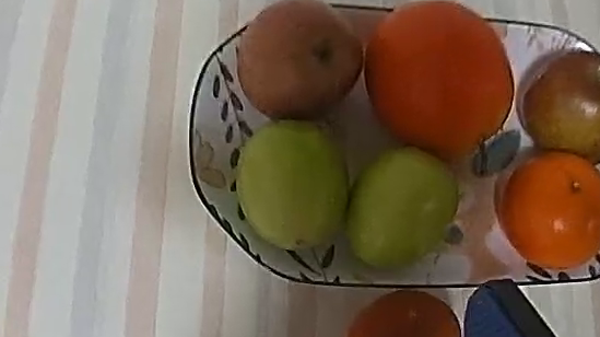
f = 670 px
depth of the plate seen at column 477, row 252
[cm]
33.0
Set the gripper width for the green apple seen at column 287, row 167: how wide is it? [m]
0.051
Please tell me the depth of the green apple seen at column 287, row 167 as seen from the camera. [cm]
29.8
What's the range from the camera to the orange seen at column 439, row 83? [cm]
30.3
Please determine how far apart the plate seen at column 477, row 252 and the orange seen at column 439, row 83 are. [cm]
9.8
